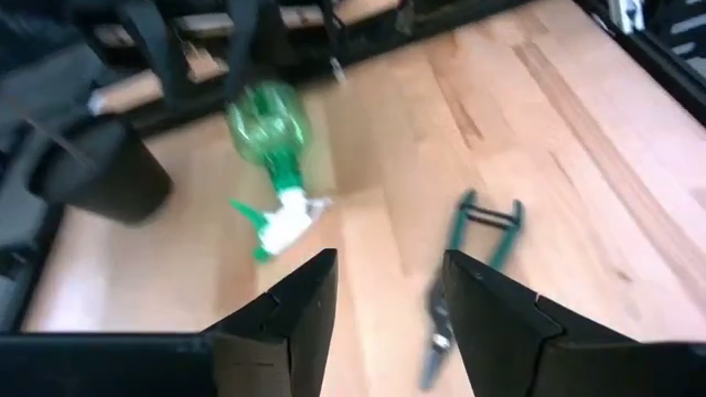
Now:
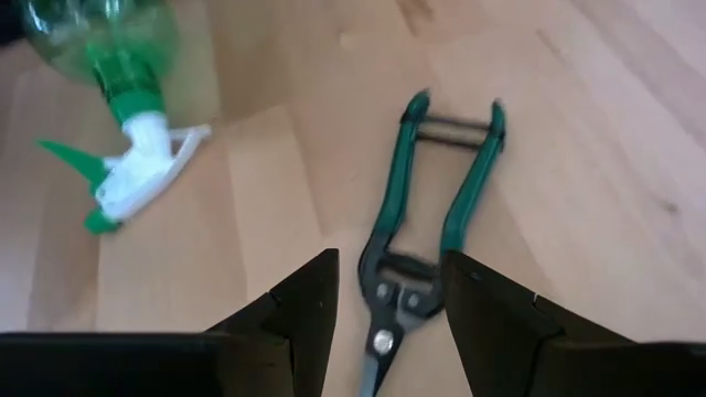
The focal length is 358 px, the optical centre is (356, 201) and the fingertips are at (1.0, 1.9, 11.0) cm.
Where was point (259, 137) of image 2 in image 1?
[363, 208]
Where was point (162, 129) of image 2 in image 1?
[302, 198]
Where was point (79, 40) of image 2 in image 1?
[261, 143]
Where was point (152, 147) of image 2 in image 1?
[295, 209]
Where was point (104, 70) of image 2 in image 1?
[273, 162]
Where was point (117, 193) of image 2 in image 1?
[272, 236]
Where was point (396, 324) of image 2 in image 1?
[447, 329]
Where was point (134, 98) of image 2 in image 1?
[287, 178]
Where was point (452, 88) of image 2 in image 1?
[493, 187]
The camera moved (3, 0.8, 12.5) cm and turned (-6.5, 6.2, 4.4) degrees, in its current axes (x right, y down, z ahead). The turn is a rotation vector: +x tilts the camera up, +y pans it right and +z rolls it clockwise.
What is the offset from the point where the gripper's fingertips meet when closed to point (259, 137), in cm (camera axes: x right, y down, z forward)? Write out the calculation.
In image 1: (363, 208)
Lens distortion: small
Corrected for the turn = (363, 208) rotated by (6.5, -6.2, -4.4) degrees = (323, 168)
Parallax in x = 323 - 259 = 64 px
Pixels from centre = 323 - 356 = -33 px
Depth = (focal length * move right - pixels from centre * move ahead) / parallax = (358 * 3 - (-33) * 12.5) / 64 = (1074 - (-412.5)) / 64 = 1486.5 / 64 = 23.2 cm
Right of the camera = (x - centre x) * depth / focal length = (259 - 356) * 23.2 / 358 = -6.3 cm
Down from the camera = (y - centre y) * depth / focal length = (137 - 201) * 23.2 / 358 = -4.1 cm
From the fingertips = (right, down, depth) - fingertips = (-6.3, -4.1, 23.2) - (1.0, 1.9, 11.0) = (-7.3, -6.0, 12.2) cm
Would the fingertips close on that exact spot? no
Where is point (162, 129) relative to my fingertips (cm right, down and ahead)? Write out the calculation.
In image 1: (302, 198)
Lens distortion: small
Corrected for the turn = (302, 198) rotated by (6.5, -6.2, -4.4) degrees = (259, 162)
Parallax in x = 259 - 162 = 97 px
Pixels from centre = 259 - 356 = -97 px
Depth = (focal length * move right - pixels from centre * move ahead) / parallax = (358 * 3 - (-97) * 12.5) / 97 = (1074 - (-1212.5)) / 97 = 2286.5 / 97 = 23.6 cm
Right of the camera = (x - centre x) * depth / focal length = (162 - 356) * 23.6 / 358 = -12.8 cm
Down from the camera = (y - centre y) * depth / focal length = (129 - 201) * 23.6 / 358 = -4.7 cm
From the fingertips = (right, down, depth) - fingertips = (-12.8, -4.7, 23.6) - (1.0, 1.9, 11.0) = (-13.8, -6.6, 12.6) cm
Would the fingertips close on that exact spot? no
